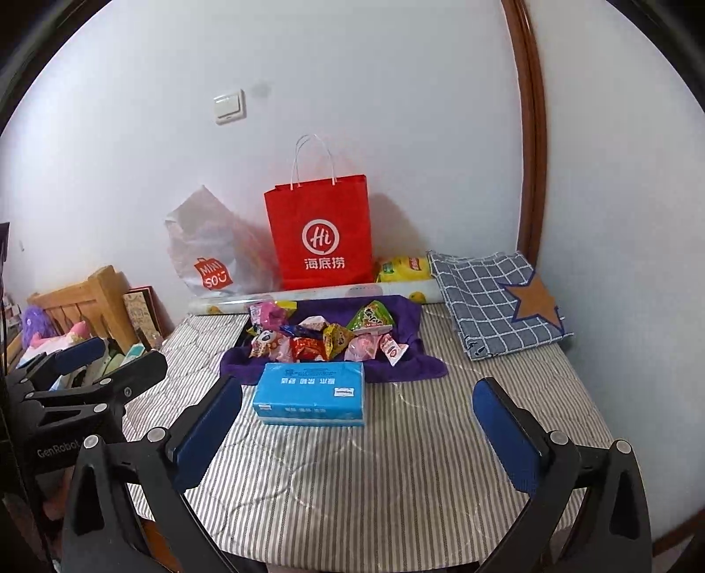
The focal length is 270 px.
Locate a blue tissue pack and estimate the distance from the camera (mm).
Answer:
(310, 392), 350 mm

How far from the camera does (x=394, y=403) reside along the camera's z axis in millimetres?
393

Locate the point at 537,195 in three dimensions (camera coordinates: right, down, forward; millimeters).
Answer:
(490, -286, 581)

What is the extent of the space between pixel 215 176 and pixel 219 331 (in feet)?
1.36

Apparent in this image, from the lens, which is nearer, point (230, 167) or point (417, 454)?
point (417, 454)

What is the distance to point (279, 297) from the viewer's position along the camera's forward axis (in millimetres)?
603

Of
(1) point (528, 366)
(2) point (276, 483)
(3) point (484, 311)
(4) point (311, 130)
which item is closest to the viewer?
(2) point (276, 483)

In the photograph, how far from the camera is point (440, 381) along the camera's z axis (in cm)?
41.8

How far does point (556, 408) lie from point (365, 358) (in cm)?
34.3

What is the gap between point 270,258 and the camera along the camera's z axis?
0.69 metres

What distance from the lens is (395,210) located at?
675 millimetres

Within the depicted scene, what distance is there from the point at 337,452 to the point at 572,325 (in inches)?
23.85

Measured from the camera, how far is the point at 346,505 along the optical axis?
26.0 centimetres

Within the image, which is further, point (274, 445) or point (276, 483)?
point (274, 445)

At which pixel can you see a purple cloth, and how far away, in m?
[421, 367], 0.423 m

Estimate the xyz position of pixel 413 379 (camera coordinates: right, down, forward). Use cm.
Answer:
(9.2, 12.9, 42.6)

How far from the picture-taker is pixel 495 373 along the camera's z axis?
41.3 cm

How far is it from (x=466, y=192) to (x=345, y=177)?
1.048ft

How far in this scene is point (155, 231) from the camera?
681mm
